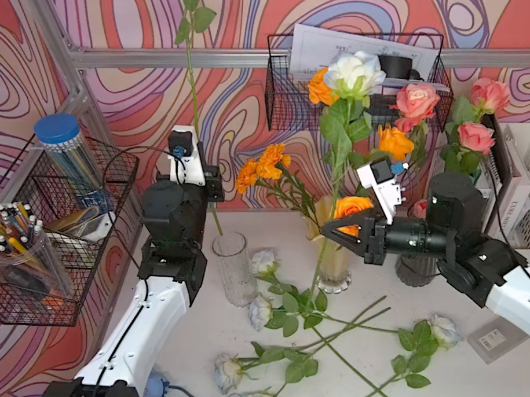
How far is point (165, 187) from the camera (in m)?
0.586
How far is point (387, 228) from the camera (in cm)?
61.2
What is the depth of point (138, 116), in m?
1.030
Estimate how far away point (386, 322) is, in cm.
100.1
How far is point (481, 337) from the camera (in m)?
0.942
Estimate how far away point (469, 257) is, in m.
0.551
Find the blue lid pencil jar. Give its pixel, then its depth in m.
(62, 138), 0.712 m
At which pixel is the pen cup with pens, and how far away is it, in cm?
(18, 251), 60.4 cm
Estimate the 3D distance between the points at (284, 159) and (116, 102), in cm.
48.4
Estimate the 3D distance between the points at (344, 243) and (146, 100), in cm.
66.7
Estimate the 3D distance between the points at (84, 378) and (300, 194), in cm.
54.8
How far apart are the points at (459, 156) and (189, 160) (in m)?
0.537
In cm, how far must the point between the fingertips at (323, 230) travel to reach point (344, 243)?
4.2
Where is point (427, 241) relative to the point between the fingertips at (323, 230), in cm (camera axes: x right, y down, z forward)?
14.7, 1.9, -6.3
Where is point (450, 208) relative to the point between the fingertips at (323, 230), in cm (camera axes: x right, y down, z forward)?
16.4, -2.2, -11.4
